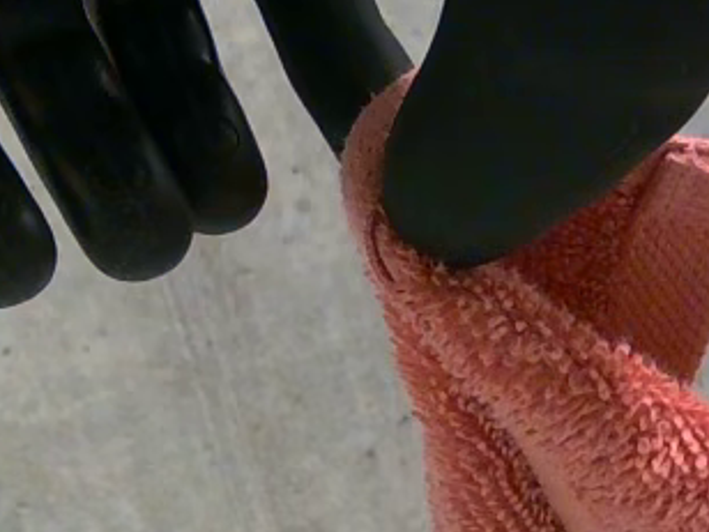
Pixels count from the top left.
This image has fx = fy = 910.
depth at the spot at (12, 510) = 604 mm.
depth at the spot at (261, 56) = 703 mm.
depth at the spot at (77, 464) = 623 mm.
depth at the spot at (173, 438) = 651 mm.
depth at the spot at (295, 312) = 696 mm.
depth at the spot at (141, 457) = 641 mm.
viewer distance to the spot at (157, 466) = 645 mm.
point-to-point distance the spot at (157, 466)–the spot at (141, 457) = 14 mm.
